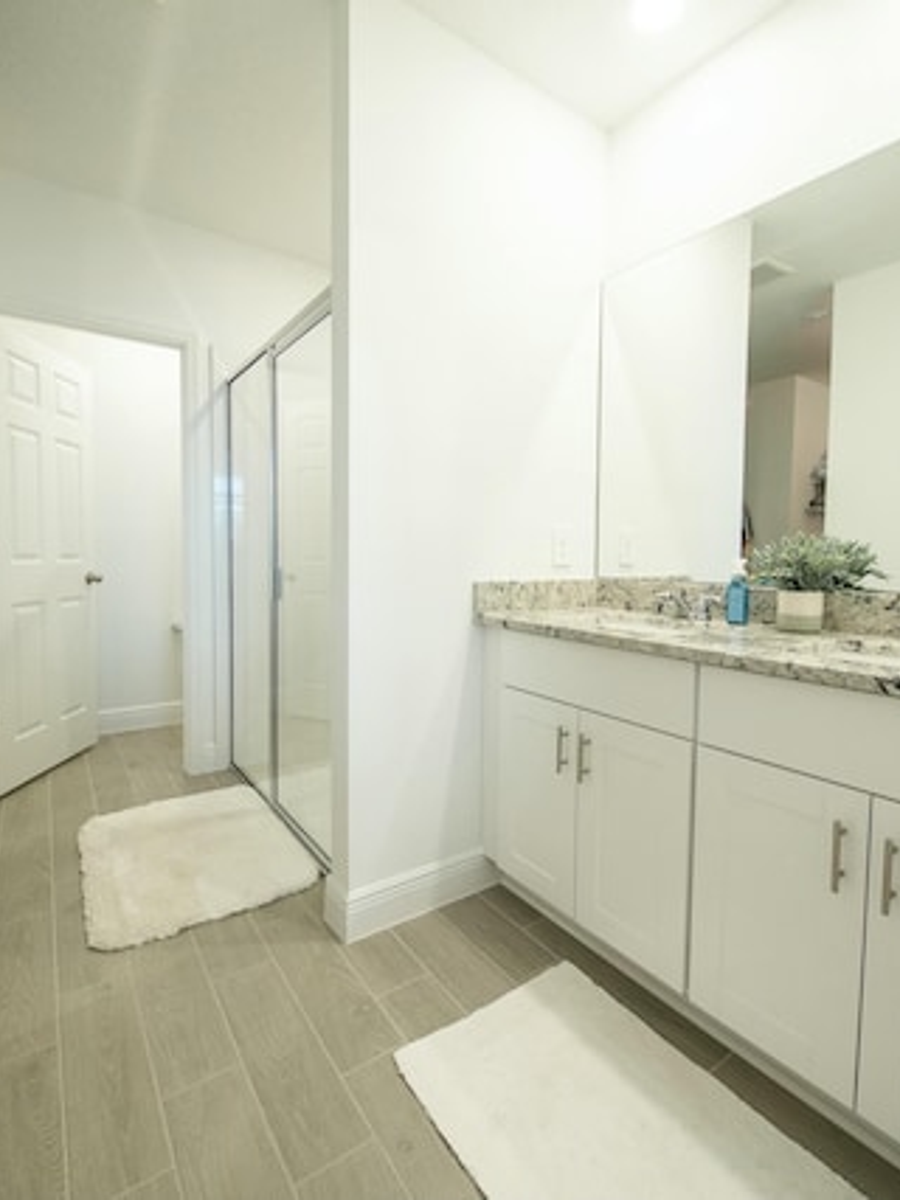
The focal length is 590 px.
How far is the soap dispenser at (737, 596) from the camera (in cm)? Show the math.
Edges: (740, 557), (739, 626)
Real span ≈ 19.3 cm
Span in the image = sqrt((740 - 739)^2 + (626 - 557)^2) = 69 px
Distance from the camera = focal length * real span / span in the image = 590 * 19.3 / 69 = 165.0 cm
